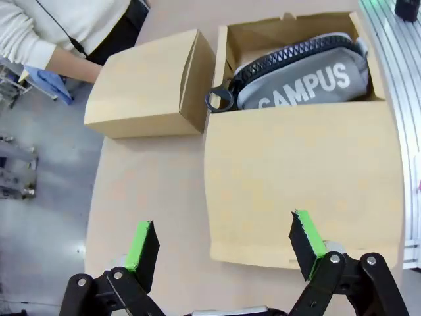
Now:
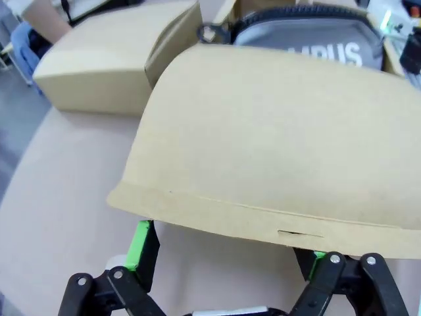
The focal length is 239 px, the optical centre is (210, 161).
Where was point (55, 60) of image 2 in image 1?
[98, 107]
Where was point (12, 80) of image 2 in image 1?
[36, 99]
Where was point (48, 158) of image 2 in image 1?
[118, 180]
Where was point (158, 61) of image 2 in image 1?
[183, 98]
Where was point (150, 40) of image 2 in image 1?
[172, 82]
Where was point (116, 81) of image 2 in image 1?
[157, 119]
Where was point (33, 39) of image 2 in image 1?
hidden
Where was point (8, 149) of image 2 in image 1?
[55, 162]
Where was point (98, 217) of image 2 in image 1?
[172, 215]
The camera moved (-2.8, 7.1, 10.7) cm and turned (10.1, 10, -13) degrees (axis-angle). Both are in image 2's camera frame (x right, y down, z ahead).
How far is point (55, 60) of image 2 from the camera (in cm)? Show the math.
In image 1: (98, 107)
Lens distortion: too large to triangulate
Depth by eye ≈ 29.7 cm
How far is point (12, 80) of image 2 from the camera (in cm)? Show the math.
In image 1: (36, 99)
Lens distortion: too large to triangulate
Depth by eye ≈ 226.4 cm
